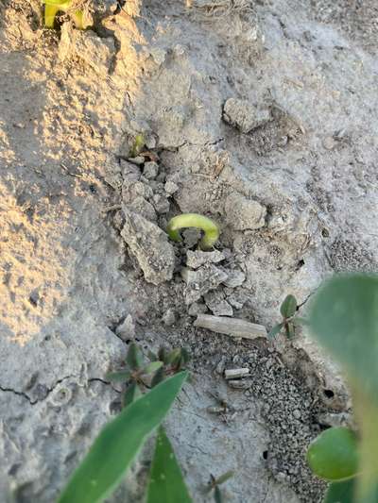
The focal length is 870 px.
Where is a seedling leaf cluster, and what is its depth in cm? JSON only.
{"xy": [287, 318], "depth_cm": 31.6}
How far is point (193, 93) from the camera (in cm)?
34.7
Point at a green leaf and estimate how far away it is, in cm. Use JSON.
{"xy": [334, 454], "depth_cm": 28.3}
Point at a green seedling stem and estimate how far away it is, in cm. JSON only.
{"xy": [197, 224], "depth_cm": 32.4}
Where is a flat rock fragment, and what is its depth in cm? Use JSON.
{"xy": [148, 247], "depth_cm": 32.1}
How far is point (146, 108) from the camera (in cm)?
34.4
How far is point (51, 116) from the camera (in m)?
0.33
